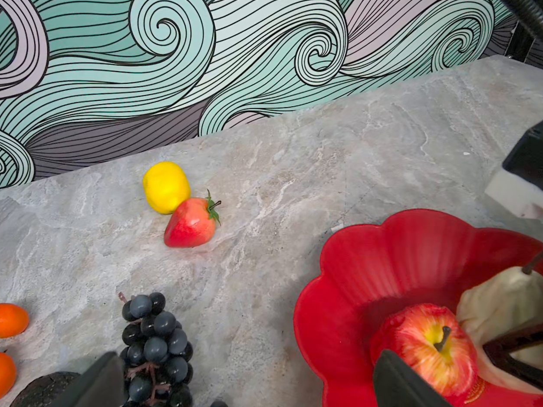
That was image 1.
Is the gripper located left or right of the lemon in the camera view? Right.
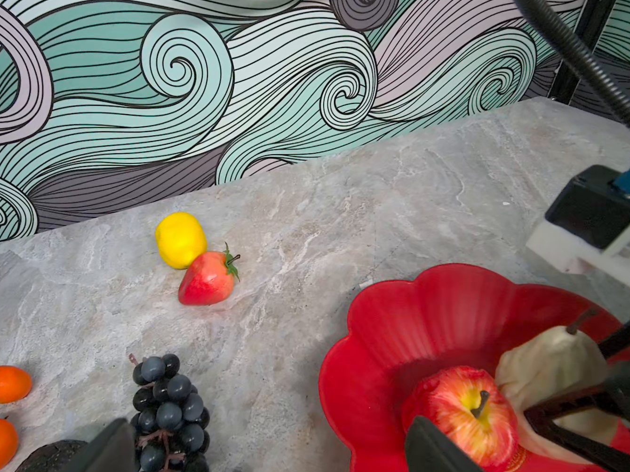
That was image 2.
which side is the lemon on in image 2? Left.
